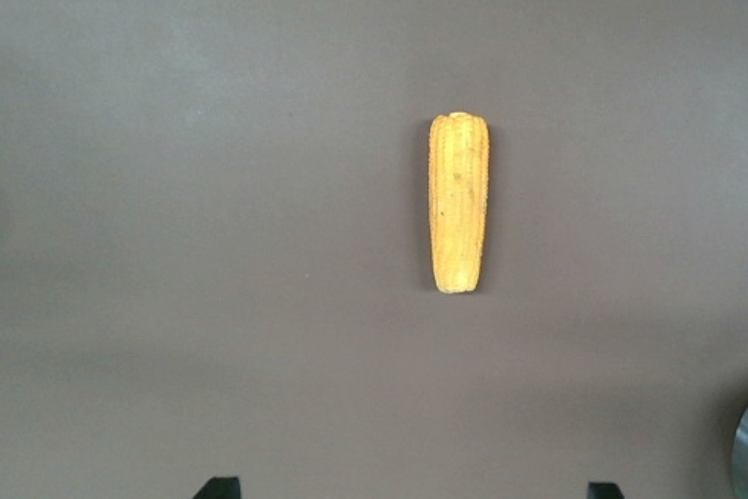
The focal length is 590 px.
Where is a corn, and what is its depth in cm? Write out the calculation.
Location: (459, 134)
Endpoints: (459, 113), (459, 291)
Apparent span = 291 - 113 = 178 px
Actual span ≈ 15.2 cm
Depth = focal length × actual span / apparent span = 590 × 15.2 / 178 = 50.4 cm
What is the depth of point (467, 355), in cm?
56.8
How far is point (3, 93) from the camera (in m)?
0.515
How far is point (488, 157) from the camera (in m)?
0.536
